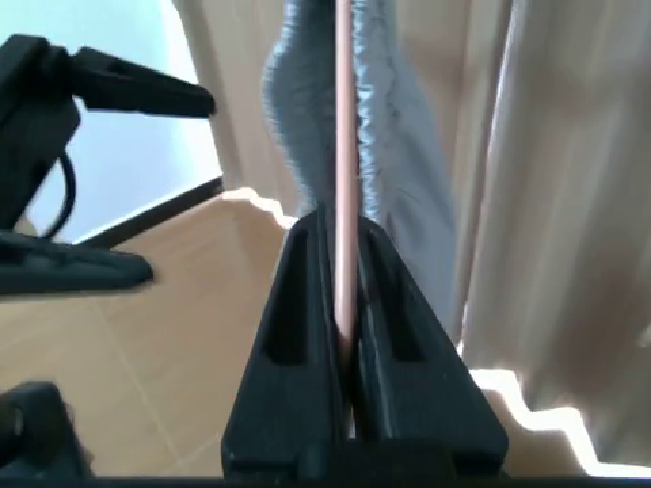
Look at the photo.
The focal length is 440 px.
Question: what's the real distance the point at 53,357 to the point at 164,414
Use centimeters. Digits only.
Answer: 57.7

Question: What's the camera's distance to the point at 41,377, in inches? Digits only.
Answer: 60.7

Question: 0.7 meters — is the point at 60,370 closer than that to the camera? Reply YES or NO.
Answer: NO

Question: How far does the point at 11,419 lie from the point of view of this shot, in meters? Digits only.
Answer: 0.449

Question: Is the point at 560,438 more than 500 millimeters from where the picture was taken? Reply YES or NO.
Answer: YES

